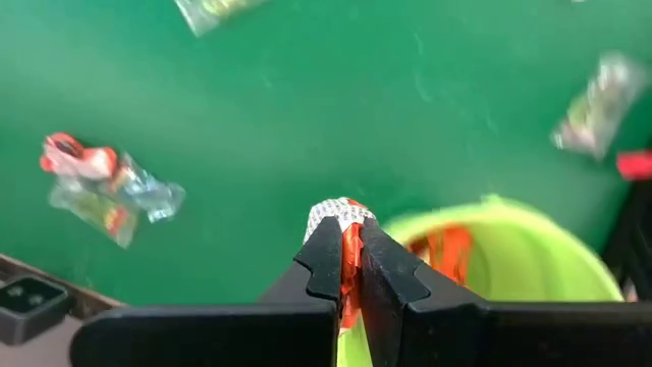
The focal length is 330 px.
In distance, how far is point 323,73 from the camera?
0.900 feet

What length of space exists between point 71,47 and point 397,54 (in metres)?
0.278

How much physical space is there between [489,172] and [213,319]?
0.280 m

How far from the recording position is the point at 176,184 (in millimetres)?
286

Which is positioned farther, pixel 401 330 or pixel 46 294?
pixel 46 294

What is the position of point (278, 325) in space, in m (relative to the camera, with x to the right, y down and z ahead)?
(-0.005, 0.015, 0.034)

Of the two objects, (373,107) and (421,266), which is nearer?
(421,266)

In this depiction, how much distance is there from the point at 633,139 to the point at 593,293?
0.170 metres

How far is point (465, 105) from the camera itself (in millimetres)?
270

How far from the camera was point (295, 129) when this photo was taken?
278 millimetres

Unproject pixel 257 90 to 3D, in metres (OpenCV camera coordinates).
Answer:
(-0.057, -0.077, 0.278)

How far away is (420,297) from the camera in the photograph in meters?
0.061

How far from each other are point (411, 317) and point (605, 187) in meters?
0.301

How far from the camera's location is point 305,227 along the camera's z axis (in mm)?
283

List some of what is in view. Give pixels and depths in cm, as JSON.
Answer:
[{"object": "glossy lime-green cup", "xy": [509, 255], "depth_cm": 23.8}, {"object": "orange-red candy", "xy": [347, 238], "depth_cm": 9.3}]

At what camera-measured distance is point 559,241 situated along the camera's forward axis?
0.160m

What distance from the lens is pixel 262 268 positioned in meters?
0.288
